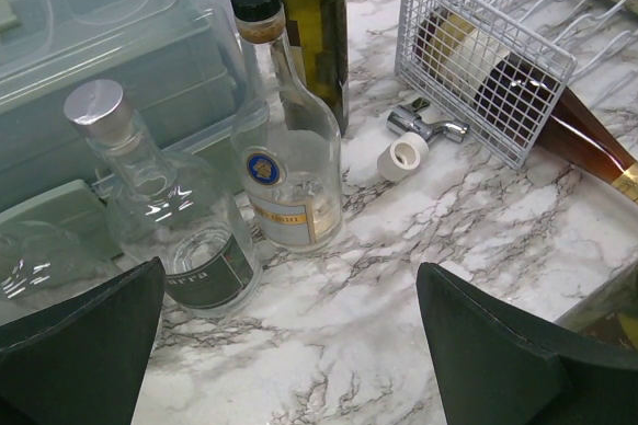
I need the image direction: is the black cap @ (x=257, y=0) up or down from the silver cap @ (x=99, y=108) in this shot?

Up.

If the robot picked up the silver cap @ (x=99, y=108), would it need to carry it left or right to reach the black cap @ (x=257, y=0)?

Right.

